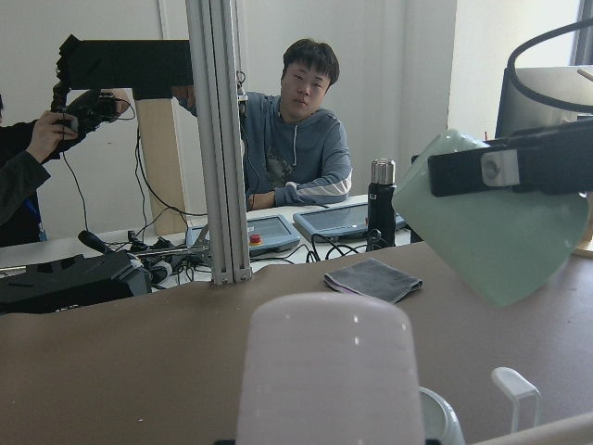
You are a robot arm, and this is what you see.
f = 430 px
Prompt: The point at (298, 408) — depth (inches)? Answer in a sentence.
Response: It's 4.6 in away.

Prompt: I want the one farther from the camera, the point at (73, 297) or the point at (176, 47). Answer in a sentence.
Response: That's the point at (176, 47).

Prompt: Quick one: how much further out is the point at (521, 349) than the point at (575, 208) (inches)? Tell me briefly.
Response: Around 13.7 in, I think.

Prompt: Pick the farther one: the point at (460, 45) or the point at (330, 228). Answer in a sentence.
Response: That would be the point at (460, 45).

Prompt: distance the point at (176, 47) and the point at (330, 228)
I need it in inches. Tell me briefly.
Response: 25.3 in or so.

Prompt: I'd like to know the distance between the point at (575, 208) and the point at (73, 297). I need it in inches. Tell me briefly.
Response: Best guess: 29.3 in.

